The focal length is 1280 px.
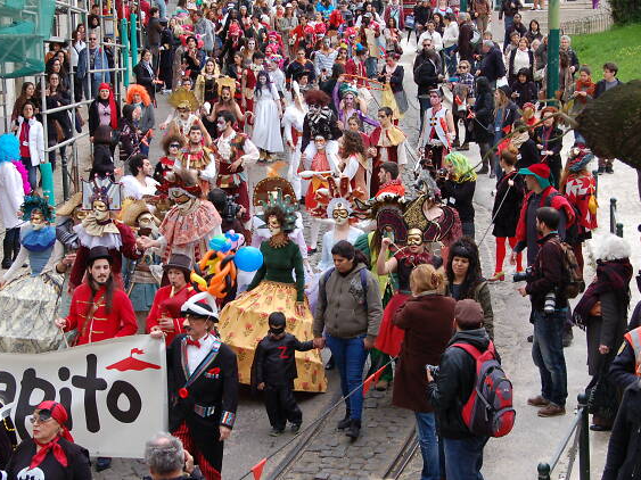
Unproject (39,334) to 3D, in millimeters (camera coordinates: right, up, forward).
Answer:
(-2517, -851, 11396)

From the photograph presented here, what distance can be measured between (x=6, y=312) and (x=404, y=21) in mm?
33429

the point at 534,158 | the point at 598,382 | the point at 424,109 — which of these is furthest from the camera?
the point at 424,109

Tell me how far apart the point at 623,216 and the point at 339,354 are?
8839 millimetres

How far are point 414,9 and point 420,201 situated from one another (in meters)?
29.7

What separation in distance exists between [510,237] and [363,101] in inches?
316

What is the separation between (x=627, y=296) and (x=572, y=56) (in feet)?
51.0

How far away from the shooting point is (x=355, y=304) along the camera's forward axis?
1086cm

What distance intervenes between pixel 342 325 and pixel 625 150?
16.5 feet

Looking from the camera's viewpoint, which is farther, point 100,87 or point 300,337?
point 100,87

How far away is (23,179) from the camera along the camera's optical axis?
17212 mm

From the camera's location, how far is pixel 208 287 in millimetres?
12510

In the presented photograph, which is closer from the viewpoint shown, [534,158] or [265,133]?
[534,158]

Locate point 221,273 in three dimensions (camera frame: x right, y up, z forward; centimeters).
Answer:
(-98, -33, 1257)

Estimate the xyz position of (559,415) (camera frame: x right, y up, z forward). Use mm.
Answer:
(2087, -1536, 11178)

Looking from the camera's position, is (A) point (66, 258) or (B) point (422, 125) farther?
(B) point (422, 125)

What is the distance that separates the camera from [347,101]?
69.4 feet

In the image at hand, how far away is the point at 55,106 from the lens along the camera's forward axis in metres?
21.3

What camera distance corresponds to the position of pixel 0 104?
22.2m

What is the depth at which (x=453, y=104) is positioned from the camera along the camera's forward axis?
954 inches

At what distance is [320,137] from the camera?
680 inches

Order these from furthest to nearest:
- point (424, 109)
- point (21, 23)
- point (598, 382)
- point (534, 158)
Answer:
point (424, 109) → point (21, 23) → point (534, 158) → point (598, 382)

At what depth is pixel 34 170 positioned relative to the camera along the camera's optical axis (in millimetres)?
18912
